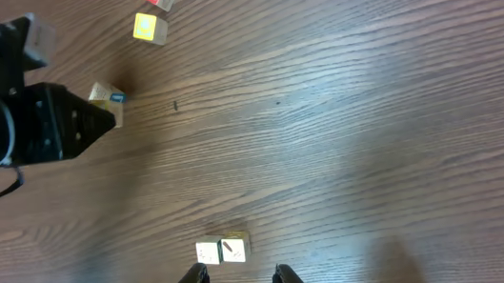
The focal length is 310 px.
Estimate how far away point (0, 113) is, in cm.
23.1
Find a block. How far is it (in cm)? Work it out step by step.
Location: (150, 25)
Edges: (135, 26), (167, 32)
Apparent size = sqrt((167 - 135)**2 + (32 - 26)**2) = 33 px
True size ~ 3.9 cm
Depth = focal length * true size / apparent size = 310 * 3.9 / 33 = 36.6 cm
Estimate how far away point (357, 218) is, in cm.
37.4
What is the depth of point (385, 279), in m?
0.38
